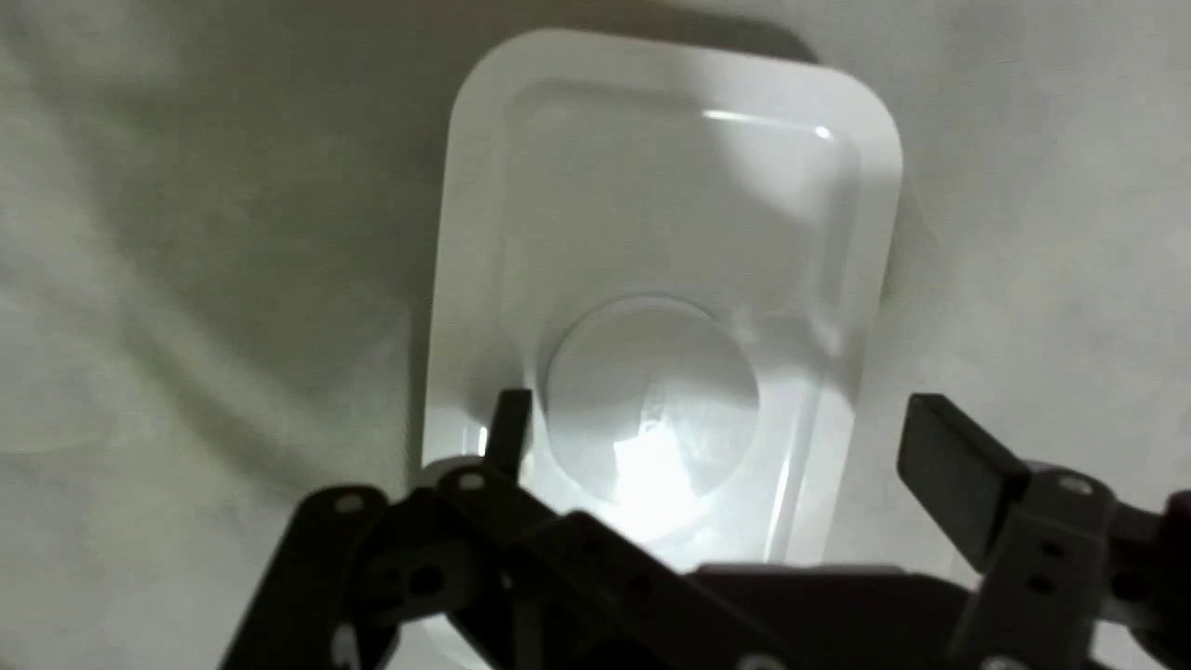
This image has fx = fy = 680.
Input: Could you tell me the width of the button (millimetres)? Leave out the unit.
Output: 58
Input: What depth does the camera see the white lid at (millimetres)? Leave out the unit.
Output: 183
